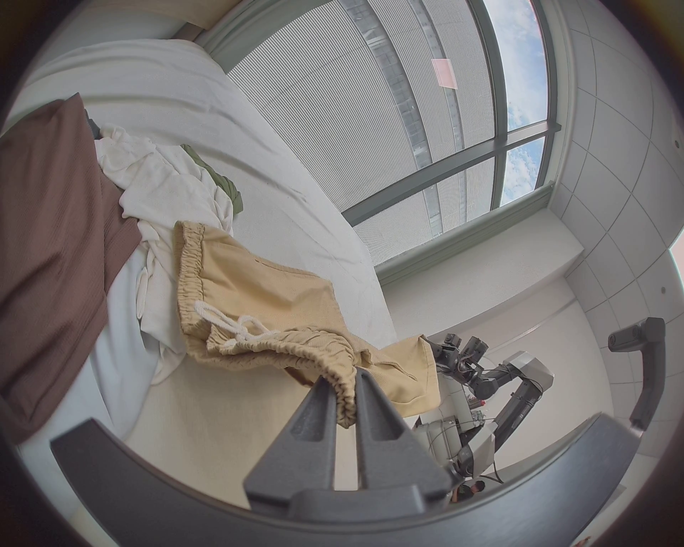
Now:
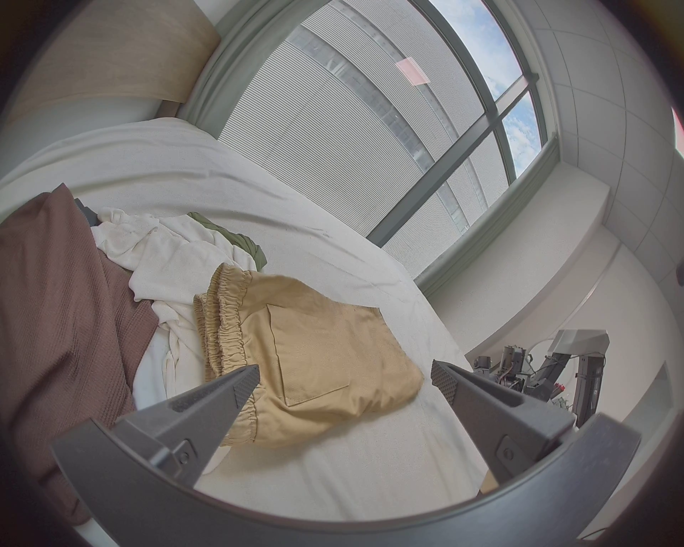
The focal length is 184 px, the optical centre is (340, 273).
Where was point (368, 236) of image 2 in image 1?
[344, 212]
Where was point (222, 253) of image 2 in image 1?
[207, 190]
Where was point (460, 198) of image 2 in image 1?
[443, 205]
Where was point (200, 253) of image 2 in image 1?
[187, 186]
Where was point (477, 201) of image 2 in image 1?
[458, 213]
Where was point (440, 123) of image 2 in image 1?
[450, 130]
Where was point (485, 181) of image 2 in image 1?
[470, 198]
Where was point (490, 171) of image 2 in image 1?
[478, 191]
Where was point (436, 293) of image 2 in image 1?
[393, 283]
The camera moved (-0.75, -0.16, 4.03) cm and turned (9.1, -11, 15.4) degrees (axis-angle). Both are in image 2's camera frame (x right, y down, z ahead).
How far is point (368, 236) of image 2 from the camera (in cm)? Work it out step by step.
Same point in image 1: (344, 212)
Lens distortion: small
With the camera's turn undone = (344, 212) rotated by (-9.1, 11, -15.4) degrees = (366, 239)
Shift in y = 239 - 236 = 3 px, too small to triangulate
Depth ~ 156.2 cm
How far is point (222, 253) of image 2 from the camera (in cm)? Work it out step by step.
Same point in image 1: (207, 190)
Lens distortion: too large to triangulate
Depth ~ 24.0 cm
